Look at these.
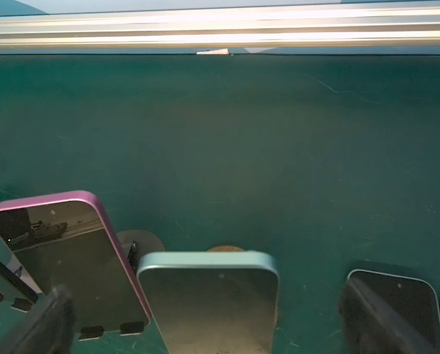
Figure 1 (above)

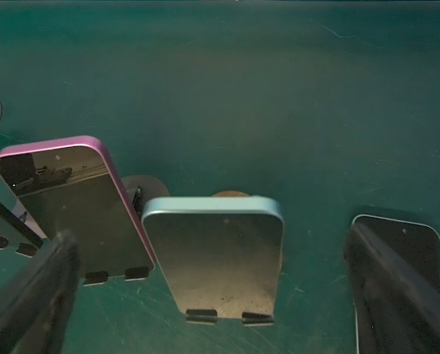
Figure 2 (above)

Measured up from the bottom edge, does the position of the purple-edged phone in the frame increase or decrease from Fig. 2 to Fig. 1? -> decrease
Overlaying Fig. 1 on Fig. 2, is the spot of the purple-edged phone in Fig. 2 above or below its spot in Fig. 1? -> above
